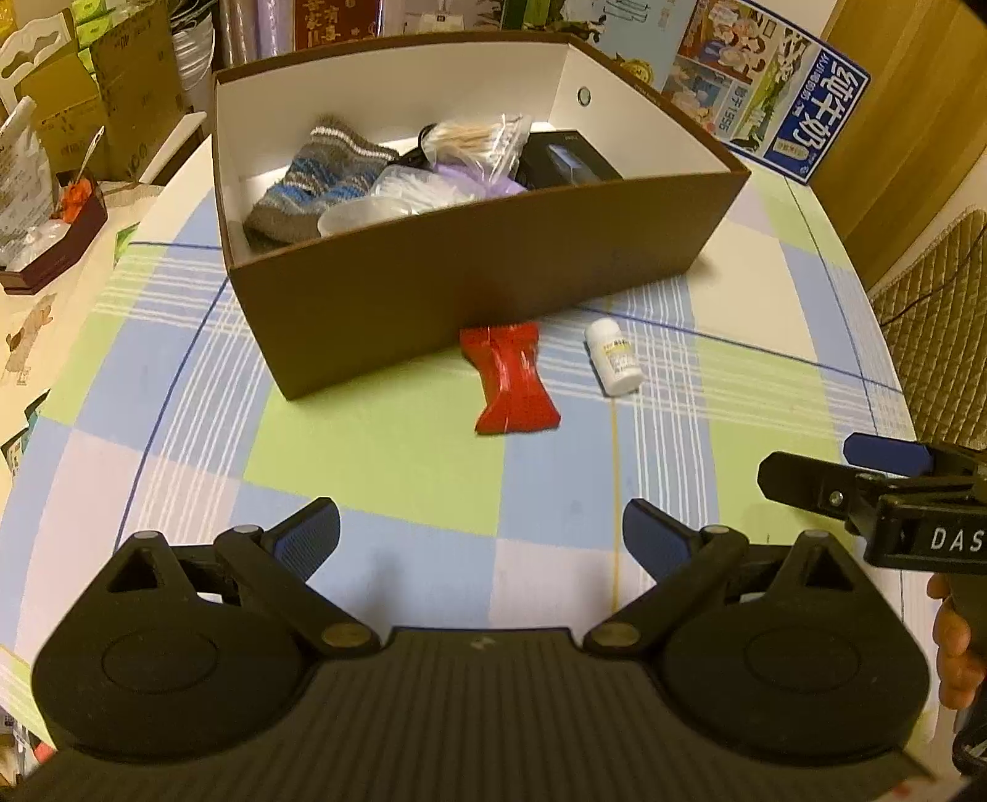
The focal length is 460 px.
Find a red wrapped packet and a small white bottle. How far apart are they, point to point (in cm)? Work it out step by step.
Red wrapped packet: at (510, 380), depth ≈ 26.1 cm
Small white bottle: at (612, 359), depth ≈ 28.5 cm
Difference in the image plane ≈ 6.8 cm
Depth difference = 28.5 - 26.1 = 2.4 cm
Total distance = sqrt(difference in the image plane^2 + depth difference^2) = sqrt(6.8^2 + 2.4^2) = 7.2 cm
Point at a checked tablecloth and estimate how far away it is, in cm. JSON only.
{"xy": [382, 469], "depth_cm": 25.2}
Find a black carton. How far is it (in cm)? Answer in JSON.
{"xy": [567, 162], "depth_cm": 34.5}
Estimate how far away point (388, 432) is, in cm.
26.4
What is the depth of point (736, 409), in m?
0.31
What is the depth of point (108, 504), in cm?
20.7
